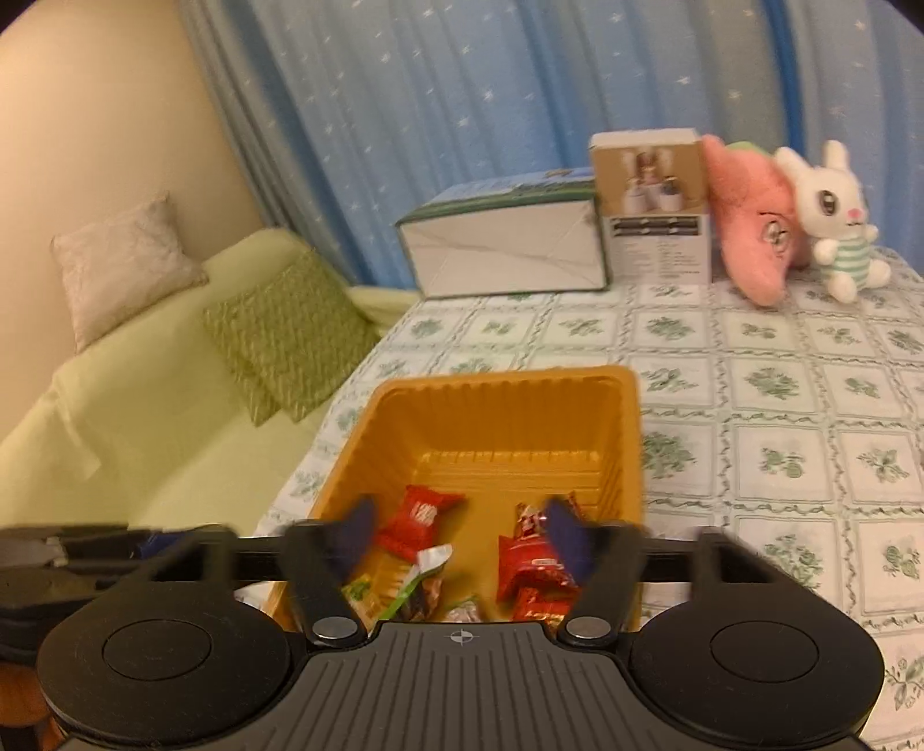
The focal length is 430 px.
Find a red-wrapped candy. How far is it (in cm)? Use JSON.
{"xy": [409, 533], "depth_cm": 30.3}
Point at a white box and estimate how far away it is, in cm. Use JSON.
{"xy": [527, 233], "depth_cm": 50.8}
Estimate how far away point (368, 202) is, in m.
1.164
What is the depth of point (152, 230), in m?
1.012
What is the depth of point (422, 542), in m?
0.300
